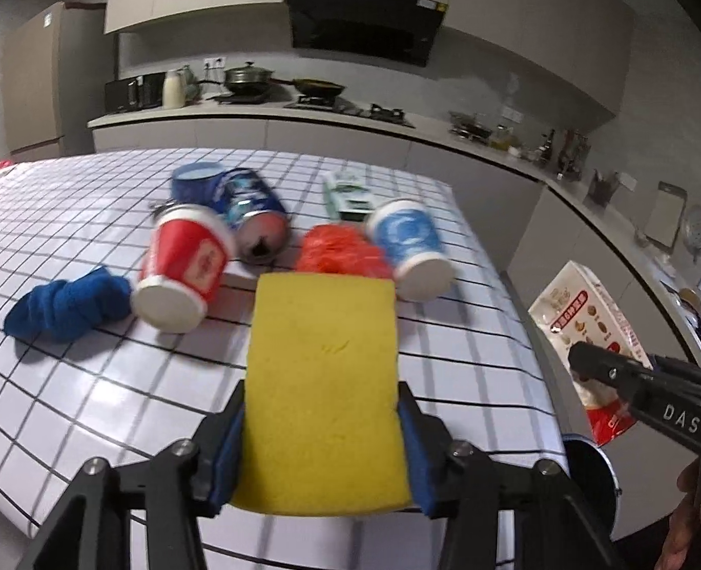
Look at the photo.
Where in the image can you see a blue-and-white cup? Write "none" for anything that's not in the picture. (410, 249)
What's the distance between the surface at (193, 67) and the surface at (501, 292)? 237.5 cm
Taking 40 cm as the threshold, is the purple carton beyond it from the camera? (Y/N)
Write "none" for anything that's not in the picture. none
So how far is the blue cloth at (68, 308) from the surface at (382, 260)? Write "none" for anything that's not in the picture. 24.1 cm
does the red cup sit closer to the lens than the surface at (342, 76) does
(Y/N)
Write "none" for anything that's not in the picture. Y
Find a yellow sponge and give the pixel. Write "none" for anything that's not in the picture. (323, 384)
